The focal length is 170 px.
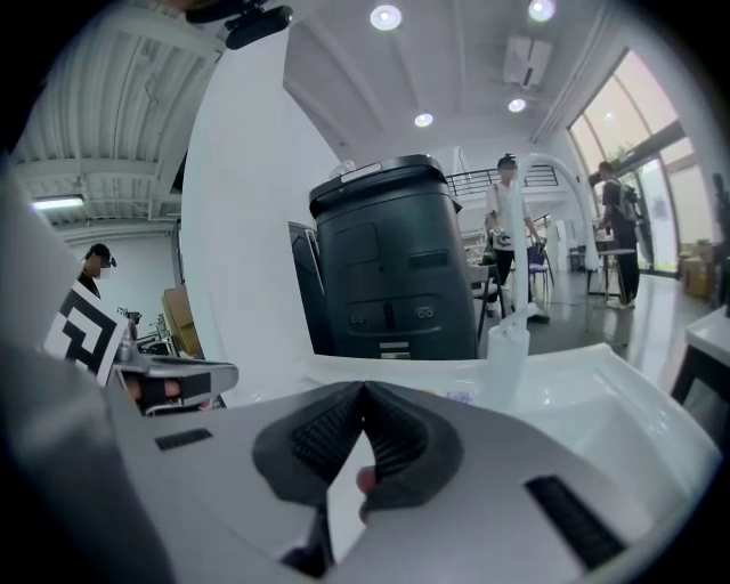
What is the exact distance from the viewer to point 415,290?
20.22 inches

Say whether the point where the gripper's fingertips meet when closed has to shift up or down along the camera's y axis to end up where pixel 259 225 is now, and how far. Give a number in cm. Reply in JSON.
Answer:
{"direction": "up", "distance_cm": 21.9}

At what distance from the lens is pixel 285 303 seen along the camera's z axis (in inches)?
16.75

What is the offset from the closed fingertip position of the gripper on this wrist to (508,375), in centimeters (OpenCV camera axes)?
(19.4, 5.6, 6.8)

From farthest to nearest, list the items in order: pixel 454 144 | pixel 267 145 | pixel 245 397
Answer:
pixel 454 144, pixel 267 145, pixel 245 397

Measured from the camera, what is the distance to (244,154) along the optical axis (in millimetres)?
309

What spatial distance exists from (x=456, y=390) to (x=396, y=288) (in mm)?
340

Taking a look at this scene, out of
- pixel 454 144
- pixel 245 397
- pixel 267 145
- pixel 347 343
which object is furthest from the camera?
pixel 454 144

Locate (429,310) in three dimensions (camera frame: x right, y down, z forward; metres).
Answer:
(0.196, 0.055, 0.510)

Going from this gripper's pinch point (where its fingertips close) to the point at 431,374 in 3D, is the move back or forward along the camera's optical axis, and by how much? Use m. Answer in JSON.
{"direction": "forward", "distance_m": 0.187}

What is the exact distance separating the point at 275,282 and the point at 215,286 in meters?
0.149

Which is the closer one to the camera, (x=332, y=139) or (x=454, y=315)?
(x=454, y=315)

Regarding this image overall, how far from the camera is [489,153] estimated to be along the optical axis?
3.533 m

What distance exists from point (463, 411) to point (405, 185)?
57.6 cm

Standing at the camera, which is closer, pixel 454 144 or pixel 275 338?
pixel 275 338

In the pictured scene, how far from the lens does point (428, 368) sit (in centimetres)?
30.2

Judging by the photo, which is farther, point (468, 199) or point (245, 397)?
point (468, 199)

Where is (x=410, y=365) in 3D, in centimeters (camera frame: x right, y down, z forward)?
(8.8, 14.4, 32.1)

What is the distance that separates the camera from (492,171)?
12.319ft

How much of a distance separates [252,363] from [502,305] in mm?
1611

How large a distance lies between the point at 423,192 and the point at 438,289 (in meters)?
0.304

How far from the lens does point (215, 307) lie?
0.866ft

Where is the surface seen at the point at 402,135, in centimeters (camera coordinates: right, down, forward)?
(104.6, -455.3, 386.8)

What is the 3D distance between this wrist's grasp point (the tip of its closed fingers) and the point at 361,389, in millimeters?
12

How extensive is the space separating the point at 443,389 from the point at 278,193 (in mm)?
611

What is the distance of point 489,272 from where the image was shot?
1.133 m

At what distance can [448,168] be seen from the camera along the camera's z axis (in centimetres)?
433.7
